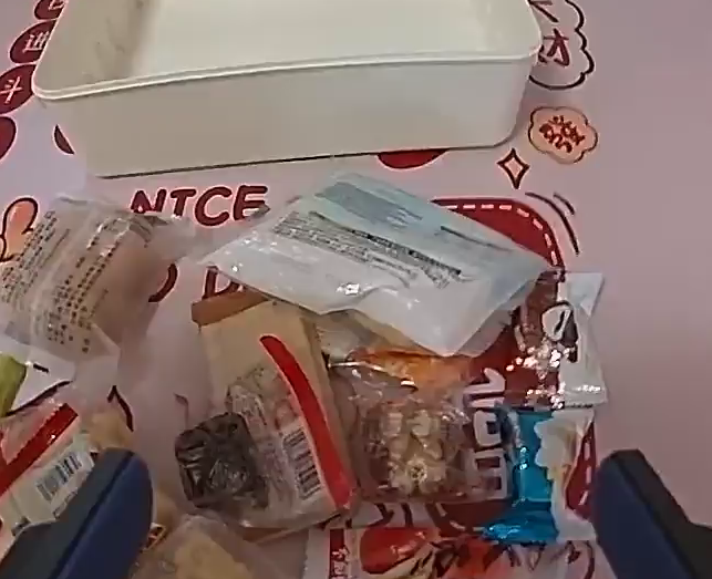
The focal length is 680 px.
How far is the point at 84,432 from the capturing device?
287 mm

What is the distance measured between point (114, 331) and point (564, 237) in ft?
0.86

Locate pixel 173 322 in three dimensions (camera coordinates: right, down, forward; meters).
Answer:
(-0.102, 0.019, 0.369)

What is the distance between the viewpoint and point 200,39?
1.674ft

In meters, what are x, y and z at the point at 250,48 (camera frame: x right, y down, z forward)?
(-0.082, -0.187, 0.498)

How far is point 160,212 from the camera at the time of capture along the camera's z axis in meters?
0.41

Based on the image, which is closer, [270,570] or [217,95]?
[270,570]

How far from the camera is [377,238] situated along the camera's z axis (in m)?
0.33

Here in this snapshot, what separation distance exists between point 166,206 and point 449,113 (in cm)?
18.5

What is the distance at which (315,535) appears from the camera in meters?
0.30

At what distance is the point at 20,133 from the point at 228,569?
37.3cm

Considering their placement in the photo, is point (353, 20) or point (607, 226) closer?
point (607, 226)

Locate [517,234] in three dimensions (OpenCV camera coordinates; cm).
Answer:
(9.6, -3.3, 39.2)

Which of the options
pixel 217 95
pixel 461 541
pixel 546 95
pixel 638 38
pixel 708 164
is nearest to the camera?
pixel 461 541

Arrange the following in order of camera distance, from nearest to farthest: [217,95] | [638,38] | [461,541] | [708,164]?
[461,541] < [217,95] < [708,164] < [638,38]

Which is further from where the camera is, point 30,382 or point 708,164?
point 708,164

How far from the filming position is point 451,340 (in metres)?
0.28

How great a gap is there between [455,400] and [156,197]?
23.0 centimetres

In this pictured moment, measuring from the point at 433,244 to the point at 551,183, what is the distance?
12.6 centimetres

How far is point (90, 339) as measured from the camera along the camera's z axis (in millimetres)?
325

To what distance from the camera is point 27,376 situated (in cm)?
35.3

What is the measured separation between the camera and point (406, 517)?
305mm

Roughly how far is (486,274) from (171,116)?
20.9 cm
